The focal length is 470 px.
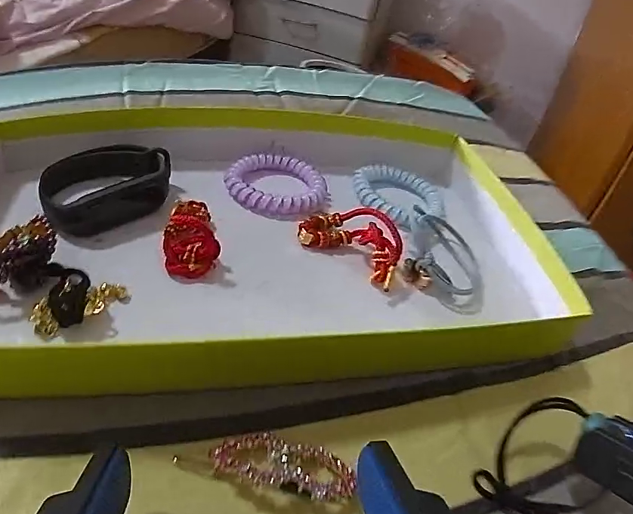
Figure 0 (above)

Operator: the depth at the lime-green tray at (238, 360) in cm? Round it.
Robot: 14
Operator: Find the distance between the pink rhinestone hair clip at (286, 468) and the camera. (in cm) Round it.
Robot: 14
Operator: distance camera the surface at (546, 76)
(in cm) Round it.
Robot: 142
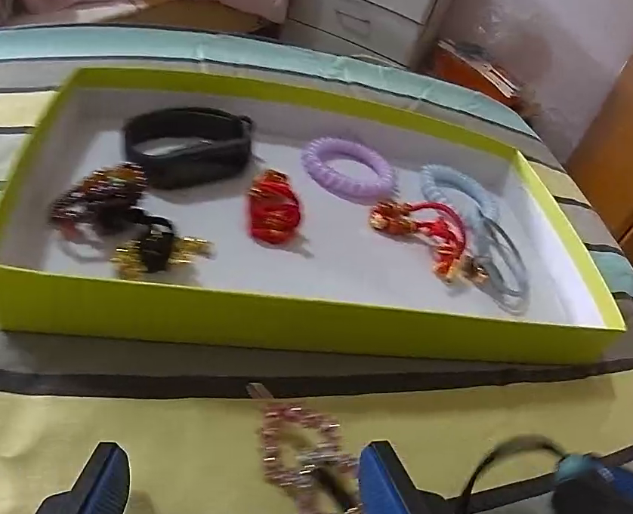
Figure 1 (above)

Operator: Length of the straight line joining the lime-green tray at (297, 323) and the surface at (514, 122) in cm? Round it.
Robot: 39
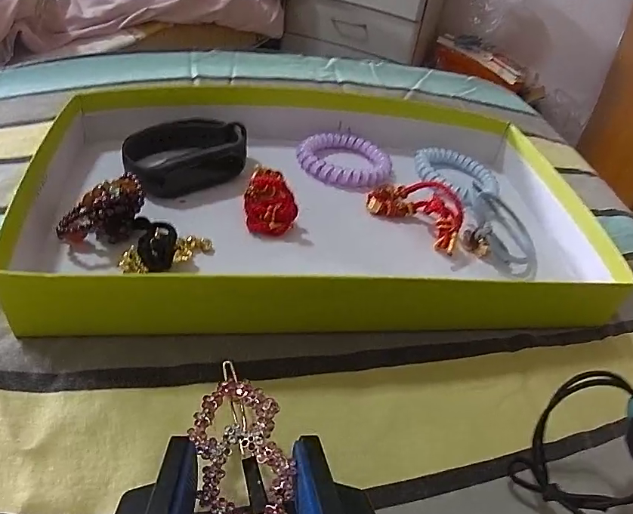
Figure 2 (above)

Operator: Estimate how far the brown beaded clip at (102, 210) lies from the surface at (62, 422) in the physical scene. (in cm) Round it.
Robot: 8
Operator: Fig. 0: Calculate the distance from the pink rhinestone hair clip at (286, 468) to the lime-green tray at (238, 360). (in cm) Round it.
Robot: 4
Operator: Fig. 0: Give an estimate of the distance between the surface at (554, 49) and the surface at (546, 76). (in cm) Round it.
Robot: 11
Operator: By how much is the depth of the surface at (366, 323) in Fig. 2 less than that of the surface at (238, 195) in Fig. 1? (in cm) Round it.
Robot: 4
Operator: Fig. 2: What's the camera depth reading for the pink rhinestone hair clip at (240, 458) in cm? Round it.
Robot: 12
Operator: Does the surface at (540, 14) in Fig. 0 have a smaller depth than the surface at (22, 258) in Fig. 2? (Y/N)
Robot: N.
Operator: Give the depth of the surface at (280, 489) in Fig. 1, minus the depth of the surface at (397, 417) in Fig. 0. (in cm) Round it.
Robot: -3
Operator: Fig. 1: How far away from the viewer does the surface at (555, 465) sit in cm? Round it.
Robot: 17
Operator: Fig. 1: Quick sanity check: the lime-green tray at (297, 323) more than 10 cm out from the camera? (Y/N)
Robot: Y.
